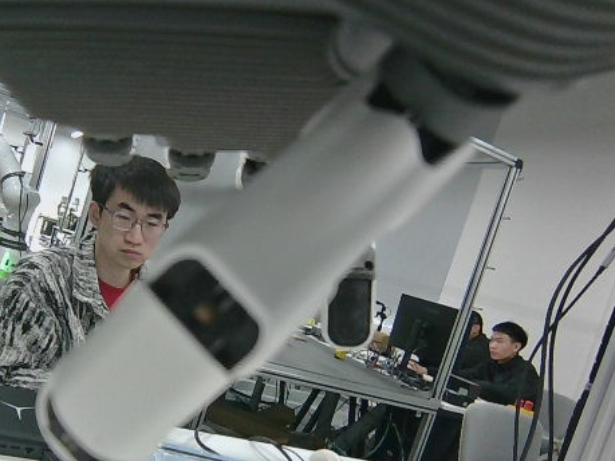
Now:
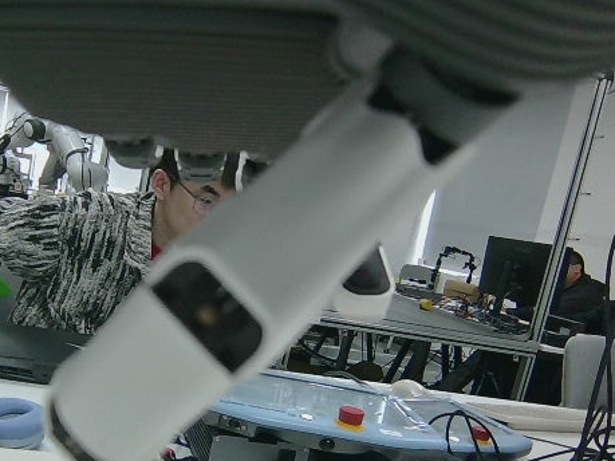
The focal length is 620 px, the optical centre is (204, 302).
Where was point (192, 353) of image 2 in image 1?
moved
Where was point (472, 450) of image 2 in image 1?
out of view
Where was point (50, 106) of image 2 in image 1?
on the gripper
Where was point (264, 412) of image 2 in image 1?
out of view
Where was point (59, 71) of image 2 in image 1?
on the gripper
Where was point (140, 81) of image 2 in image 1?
on the gripper
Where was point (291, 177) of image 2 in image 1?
on the gripper
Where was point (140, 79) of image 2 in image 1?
on the gripper
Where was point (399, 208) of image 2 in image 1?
on the gripper
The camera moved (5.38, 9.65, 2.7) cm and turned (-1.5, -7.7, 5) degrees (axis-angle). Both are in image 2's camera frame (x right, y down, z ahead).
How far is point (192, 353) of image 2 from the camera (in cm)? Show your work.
Match in image 1: it moved, so can't triangulate
Depth ≈ 7.2 cm
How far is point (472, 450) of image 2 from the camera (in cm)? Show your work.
Match in image 1: out of view, so can't triangulate
Depth ≈ 93.6 cm
